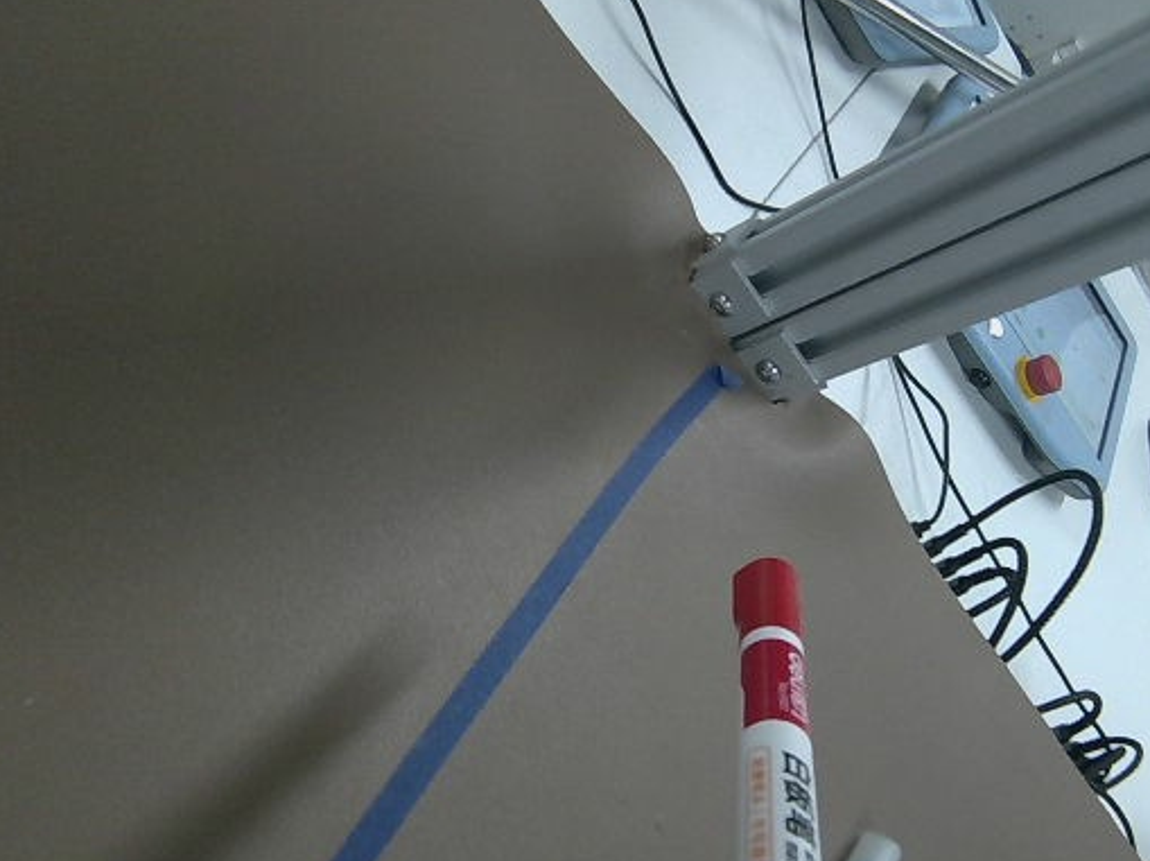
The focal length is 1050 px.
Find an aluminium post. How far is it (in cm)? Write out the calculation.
Position in the image: (1065, 181)
Opposite edges: (1046, 73), (1122, 267)
Apparent size = √((1122 - 1046)² + (267 - 73)²) = 208 px
Physical size ≈ 6.4 cm
Depth = focal length × physical size / apparent size = 1050 × 6.4 / 208 = 32.3 cm
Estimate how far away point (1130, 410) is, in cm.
99.8
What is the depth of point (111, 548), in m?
0.240
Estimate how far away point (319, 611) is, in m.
0.272
